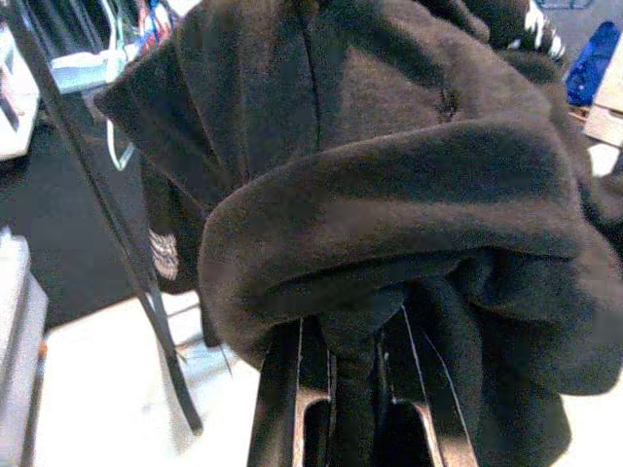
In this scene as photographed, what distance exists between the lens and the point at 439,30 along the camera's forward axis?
8.4cm

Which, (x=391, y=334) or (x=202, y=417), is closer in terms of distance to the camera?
(x=391, y=334)

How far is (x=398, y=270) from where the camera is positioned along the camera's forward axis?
6.9 centimetres

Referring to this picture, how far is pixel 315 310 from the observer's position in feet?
0.23

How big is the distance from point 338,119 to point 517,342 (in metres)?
0.07

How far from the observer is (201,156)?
0.330 feet

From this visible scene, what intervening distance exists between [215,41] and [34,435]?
3.565ft

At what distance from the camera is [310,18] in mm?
80

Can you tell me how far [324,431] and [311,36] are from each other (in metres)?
0.07

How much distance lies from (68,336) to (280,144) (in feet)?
3.91

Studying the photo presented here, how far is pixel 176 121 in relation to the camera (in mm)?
99

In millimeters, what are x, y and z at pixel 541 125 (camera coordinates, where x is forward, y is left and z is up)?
(69, -39, 19)

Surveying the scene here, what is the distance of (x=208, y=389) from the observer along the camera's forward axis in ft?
3.06

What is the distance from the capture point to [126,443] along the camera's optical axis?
2.762ft

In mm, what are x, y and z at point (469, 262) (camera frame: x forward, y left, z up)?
(76, -30, -6)

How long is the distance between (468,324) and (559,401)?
1.56 inches

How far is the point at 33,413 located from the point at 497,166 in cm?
114.2

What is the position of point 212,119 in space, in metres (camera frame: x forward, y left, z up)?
(0.091, 0.024, 0.026)

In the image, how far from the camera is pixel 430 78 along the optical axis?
8.0 cm

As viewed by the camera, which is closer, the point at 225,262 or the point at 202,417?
the point at 225,262

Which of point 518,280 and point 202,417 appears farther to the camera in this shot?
point 202,417
